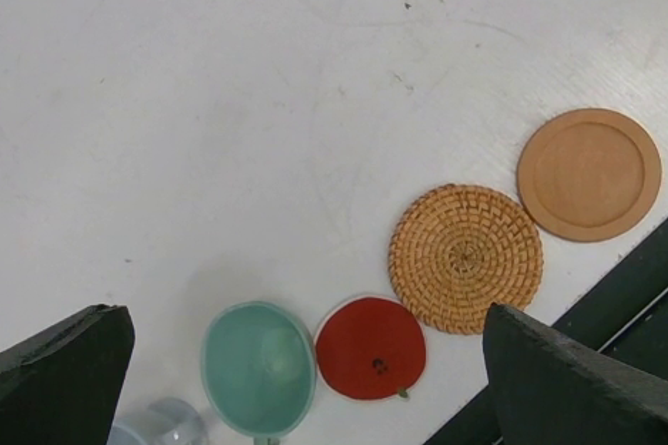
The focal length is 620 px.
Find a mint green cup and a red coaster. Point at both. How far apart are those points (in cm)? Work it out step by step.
Mint green cup: pixel (257, 357), depth ≈ 48.5 cm
Red coaster: pixel (369, 335), depth ≈ 46.9 cm
Gap across the image ≈ 8.9 cm
Depth gap = 48.5 - 46.9 = 1.6 cm
Straight-line distance = sqrt(gap across the image^2 + depth gap^2) = sqrt(8.9^2 + 1.6^2) = 9.0 cm
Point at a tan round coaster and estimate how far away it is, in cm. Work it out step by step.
Position in the image: (466, 256)
Opposite edges: (397, 295), (529, 218)
Size in the image = sqrt((529 - 397)^2 + (295 - 218)^2) = 153 px
True size ≈ 10.8 cm
Distance = focal length * true size / size in the image = 620 * 10.8 / 153 = 43.8 cm
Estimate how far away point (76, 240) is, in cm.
54.8
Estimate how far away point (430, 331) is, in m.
0.457
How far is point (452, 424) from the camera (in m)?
0.458
